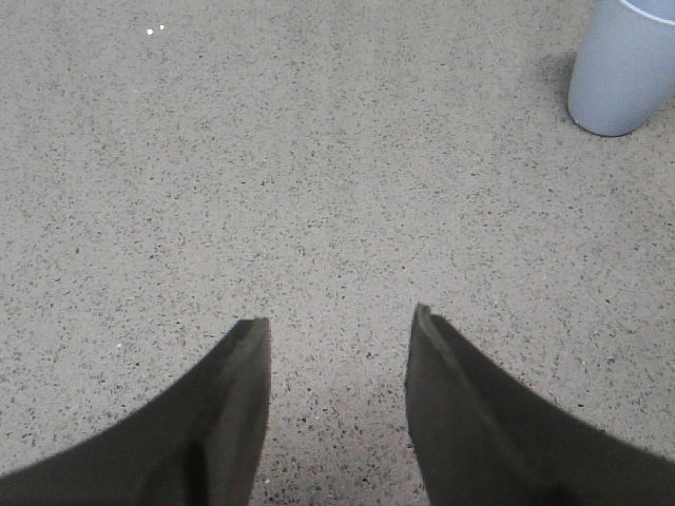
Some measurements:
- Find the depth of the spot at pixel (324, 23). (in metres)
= 0.467
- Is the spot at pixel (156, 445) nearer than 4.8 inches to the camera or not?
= Yes
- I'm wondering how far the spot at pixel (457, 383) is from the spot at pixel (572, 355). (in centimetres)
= 24.5
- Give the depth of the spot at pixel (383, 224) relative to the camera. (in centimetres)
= 34.8
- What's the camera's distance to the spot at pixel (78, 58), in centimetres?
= 44.0
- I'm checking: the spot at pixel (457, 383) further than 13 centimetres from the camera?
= No
